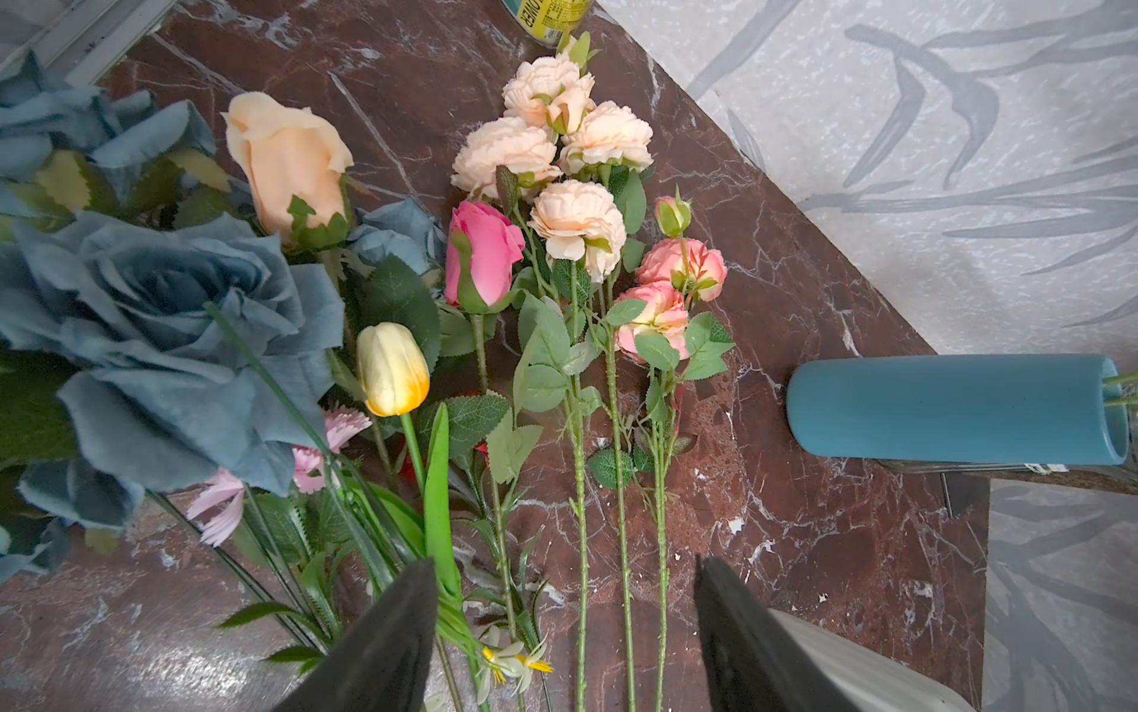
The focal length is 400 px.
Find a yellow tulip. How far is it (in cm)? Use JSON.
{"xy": [393, 374], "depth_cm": 19.2}
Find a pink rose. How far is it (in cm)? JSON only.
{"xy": [492, 241], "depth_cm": 22.2}
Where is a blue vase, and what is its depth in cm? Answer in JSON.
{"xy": [934, 409], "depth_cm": 33.0}
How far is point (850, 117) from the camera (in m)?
0.42
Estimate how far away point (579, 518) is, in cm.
30.0
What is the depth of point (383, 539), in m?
0.17
